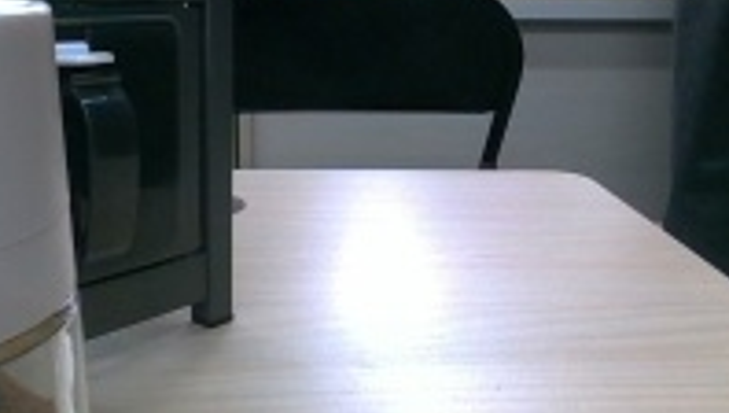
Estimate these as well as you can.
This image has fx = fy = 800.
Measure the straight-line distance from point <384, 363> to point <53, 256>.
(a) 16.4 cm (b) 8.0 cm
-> a
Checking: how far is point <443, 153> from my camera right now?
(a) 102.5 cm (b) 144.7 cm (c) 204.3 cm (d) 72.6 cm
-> b
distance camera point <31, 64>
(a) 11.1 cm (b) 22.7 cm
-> a
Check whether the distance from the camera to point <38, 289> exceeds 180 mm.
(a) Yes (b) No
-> b
